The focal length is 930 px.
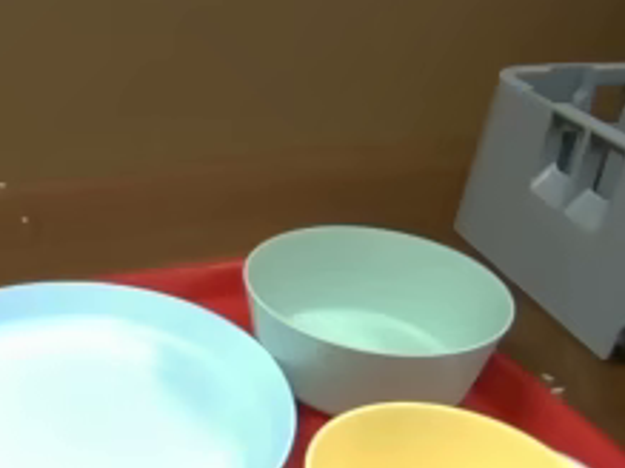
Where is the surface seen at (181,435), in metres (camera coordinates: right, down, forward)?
(-0.055, 0.085, 0.384)

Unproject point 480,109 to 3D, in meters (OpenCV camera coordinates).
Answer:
(0.126, -0.096, 0.776)

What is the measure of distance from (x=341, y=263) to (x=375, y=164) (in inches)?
9.18

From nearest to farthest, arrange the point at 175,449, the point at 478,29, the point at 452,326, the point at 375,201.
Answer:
the point at 175,449, the point at 452,326, the point at 375,201, the point at 478,29

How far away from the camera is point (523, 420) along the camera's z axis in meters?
0.430

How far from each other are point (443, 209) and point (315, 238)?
7.38 inches

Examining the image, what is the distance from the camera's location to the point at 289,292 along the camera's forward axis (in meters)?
0.467

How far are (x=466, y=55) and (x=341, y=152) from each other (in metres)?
0.122

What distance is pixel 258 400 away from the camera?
0.400 m

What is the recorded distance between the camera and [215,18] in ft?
2.078

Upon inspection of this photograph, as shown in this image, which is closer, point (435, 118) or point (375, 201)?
point (375, 201)

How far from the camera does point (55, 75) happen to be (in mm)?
595

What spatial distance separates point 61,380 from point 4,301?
0.056 m

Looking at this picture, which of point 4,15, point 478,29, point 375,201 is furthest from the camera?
point 478,29

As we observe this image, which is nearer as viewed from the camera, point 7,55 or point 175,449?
point 175,449

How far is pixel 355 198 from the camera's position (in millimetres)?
642

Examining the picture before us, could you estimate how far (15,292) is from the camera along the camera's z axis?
43.4 cm

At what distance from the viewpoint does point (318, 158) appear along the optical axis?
0.699 m

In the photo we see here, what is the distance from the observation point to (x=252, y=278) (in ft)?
1.422

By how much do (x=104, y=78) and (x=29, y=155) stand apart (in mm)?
72

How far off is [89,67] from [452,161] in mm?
277

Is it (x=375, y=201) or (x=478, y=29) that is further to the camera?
(x=478, y=29)

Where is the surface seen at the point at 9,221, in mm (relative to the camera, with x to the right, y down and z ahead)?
(-187, -9, 554)
